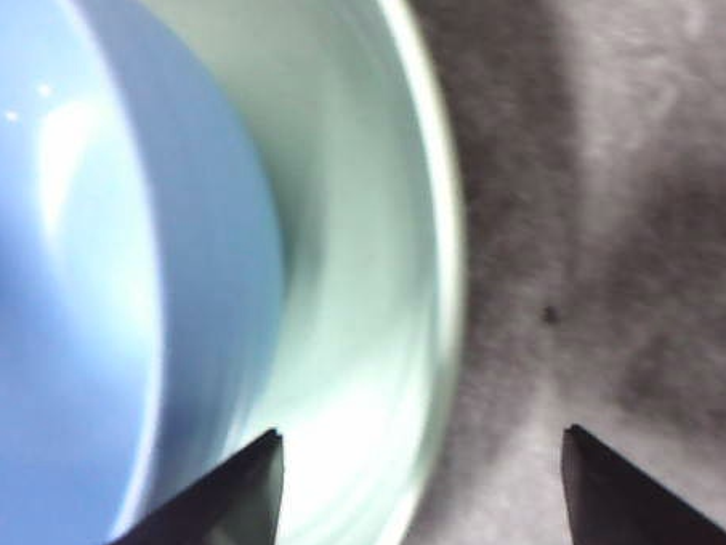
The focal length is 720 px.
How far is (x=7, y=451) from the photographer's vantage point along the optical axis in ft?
0.636

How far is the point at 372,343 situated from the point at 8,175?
11.4 centimetres

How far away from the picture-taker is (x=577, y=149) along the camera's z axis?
132 mm

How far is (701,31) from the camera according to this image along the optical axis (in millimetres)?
118

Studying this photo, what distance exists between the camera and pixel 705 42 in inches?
4.64

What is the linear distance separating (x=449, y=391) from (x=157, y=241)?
2.21 inches

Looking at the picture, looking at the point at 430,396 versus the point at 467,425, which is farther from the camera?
the point at 467,425

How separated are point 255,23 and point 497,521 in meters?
0.125

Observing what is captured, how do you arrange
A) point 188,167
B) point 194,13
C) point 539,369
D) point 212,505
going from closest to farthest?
point 212,505 < point 188,167 < point 539,369 < point 194,13

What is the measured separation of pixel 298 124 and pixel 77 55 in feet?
0.187

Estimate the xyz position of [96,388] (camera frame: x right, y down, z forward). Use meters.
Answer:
(-0.071, 0.031, 0.200)

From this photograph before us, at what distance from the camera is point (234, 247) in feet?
0.412

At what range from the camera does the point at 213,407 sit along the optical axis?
12.3 cm

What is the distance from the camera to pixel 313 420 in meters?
0.171

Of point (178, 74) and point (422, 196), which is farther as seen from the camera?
point (422, 196)

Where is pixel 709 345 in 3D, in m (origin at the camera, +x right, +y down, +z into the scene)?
(0.060, 0.013, 0.121)

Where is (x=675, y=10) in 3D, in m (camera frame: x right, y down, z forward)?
(0.053, -0.045, 0.120)

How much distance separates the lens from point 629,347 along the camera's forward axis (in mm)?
129

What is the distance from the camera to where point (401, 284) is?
155 mm

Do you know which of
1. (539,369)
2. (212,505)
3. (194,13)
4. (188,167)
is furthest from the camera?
(194,13)

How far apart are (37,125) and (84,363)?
2.49 inches

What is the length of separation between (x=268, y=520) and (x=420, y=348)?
5.2 cm
